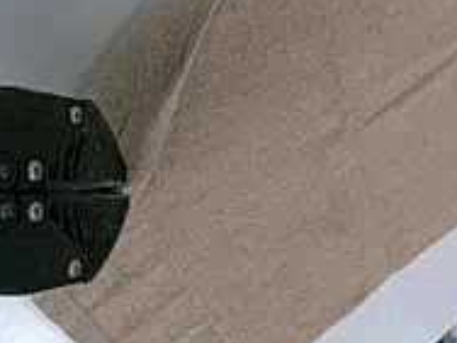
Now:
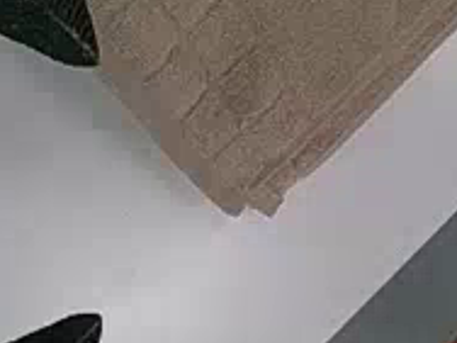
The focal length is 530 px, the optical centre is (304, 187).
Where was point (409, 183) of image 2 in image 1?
out of view
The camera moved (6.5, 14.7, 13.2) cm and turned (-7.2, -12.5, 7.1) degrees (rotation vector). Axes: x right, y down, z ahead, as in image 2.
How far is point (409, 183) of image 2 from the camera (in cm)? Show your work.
Match in image 1: out of view, so can't triangulate
Depth by eye ≈ 35.0 cm
